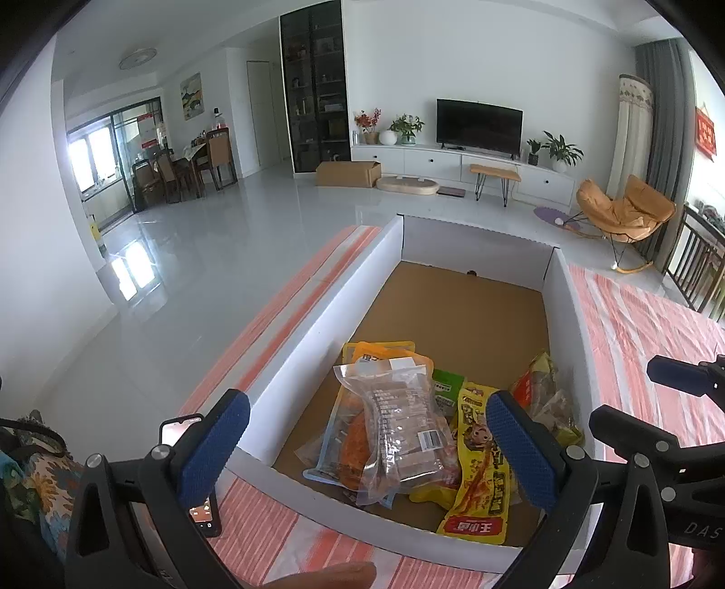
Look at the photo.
yellow packet (x, y)	<480, 476>
can see the striped cloth	yes
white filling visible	no
point <350, 513>/point <225, 310> farther from lens	point <225, 310>
far object point <461, 204> vs point <253, 258>	point <461, 204>
